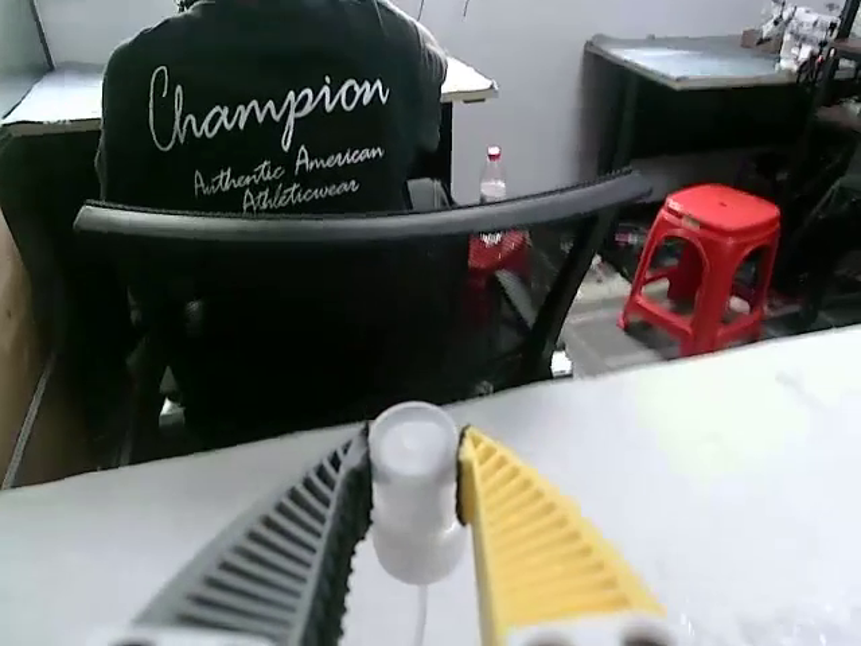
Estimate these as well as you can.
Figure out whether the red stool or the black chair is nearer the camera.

The black chair.

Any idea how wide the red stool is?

About 0.39 metres.

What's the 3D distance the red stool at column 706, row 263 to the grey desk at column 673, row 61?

About 0.68 metres.

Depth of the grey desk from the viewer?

About 1.86 metres.

